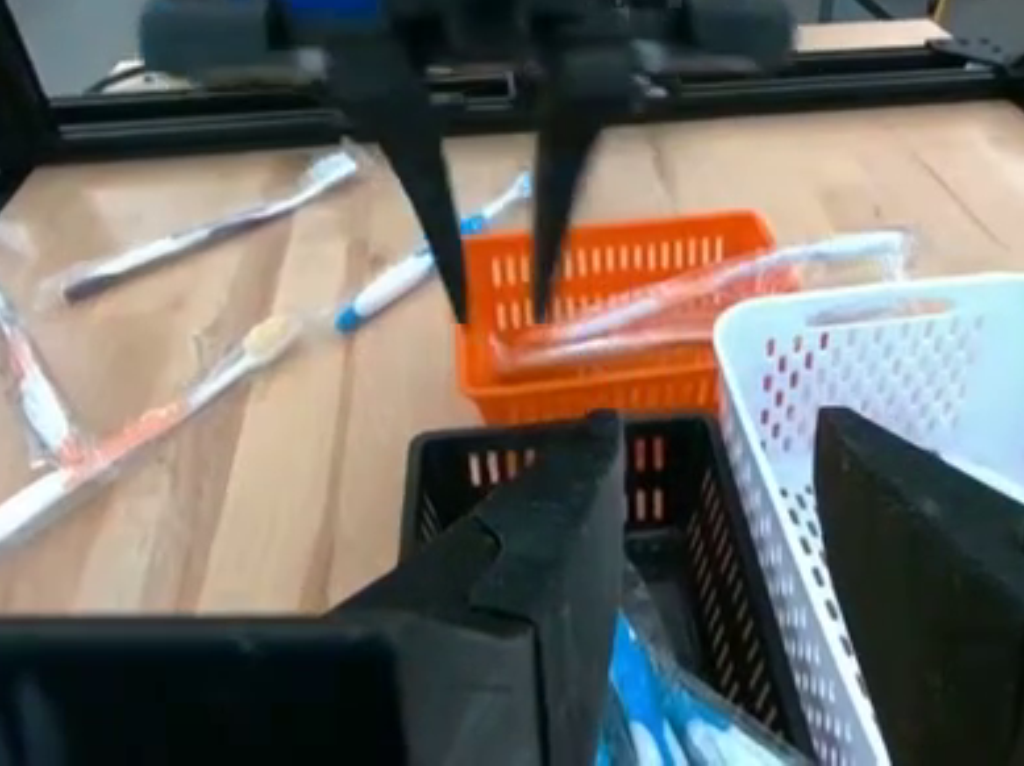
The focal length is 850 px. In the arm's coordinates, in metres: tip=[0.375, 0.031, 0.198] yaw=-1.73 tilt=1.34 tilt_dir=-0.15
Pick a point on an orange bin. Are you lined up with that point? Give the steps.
Orange bin: pixel (606, 306)
Going straight down, the gripper lands: below the picture
Gap right in the picture ≈ -0.028 m
Gap up in the picture ≈ 0.244 m
Picture right, in the arm's axes = (cos(yaw), sin(yaw)) = (cos(-1.73), sin(-1.73)) = (-0.159, -0.987)
Picture up, in the arm's axes = (-sin(yaw), cos(yaw)) = (0.987, -0.159)
Move = gap right * picture right + gap up * picture up = -0.028 * (-0.159, -0.987) + 0.244 * (0.987, -0.159) = (0.245, -0.011) m
Target = tip + move = (0.375, 0.031) + (0.245, -0.011) = (0.620, 0.020) m
Distance to move = sqrt(0.245^2 + (-0.011)^2) = 0.245 m
Lined up (within 0.02 m)? 0.245 >= 0.02, so no
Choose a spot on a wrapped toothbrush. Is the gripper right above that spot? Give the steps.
Wrapped toothbrush: pixel (693, 293)
Going straight down, the gripper lands: below the picture
Gap right in the picture ≈ 0.011 m
Gap up in the picture ≈ 0.224 m
Picture right, in the arm's axes = (cos(yaw), sin(yaw)) = (cos(-1.73), sin(-1.73)) = (-0.159, -0.987)
Picture up, in the arm's axes = (-sin(yaw), cos(yaw)) = (0.987, -0.159)
Move = gap right * picture right + gap up * picture up = 0.011 * (-0.159, -0.987) + 0.224 * (0.987, -0.159) = (0.219, -0.046) m
Target = tip + move = (0.375, 0.031) + (0.219, -0.046) = (0.594, -0.015) m
Distance to move = sqrt(0.219^2 + (-0.046)^2) = 0.224 m
Lined up (within 0.02 m)? 0.224 >= 0.02, so no
